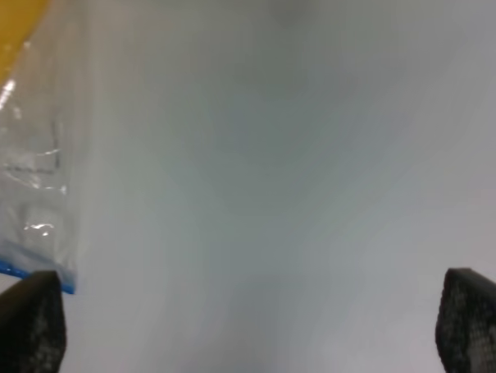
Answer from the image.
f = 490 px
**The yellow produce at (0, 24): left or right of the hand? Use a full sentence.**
To bring the tool in line with the yellow produce at (0, 24), nudge it left.

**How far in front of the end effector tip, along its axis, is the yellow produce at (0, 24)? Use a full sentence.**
In the gripper's forward direction, the gap from the tips to the yellow produce at (0, 24) measures 0.247 m.

